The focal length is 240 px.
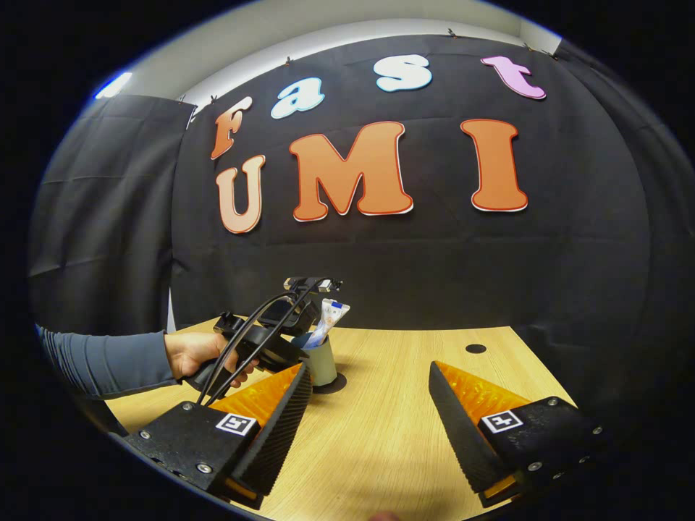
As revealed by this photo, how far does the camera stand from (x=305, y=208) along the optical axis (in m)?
0.67

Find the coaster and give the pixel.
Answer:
(334, 383)

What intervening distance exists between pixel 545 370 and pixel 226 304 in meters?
1.10

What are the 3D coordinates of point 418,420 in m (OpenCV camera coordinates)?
(0.096, 0.264, 0.247)

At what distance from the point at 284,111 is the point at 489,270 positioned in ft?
2.95

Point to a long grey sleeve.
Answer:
[100,358]

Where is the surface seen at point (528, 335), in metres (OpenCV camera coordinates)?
(0.517, 0.244, 0.482)

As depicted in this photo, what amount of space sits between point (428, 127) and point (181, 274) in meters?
1.15

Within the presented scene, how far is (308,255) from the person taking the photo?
702 mm

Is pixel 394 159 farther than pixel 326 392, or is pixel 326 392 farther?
pixel 394 159

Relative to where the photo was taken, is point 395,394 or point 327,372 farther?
point 327,372

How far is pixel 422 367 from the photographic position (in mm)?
407

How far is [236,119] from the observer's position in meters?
0.76

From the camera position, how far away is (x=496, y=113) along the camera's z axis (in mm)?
405

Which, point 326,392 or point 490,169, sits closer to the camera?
point 326,392

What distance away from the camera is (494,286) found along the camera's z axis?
0.51m

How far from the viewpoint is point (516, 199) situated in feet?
1.45

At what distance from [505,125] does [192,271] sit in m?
1.29

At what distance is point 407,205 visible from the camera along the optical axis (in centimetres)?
55.1
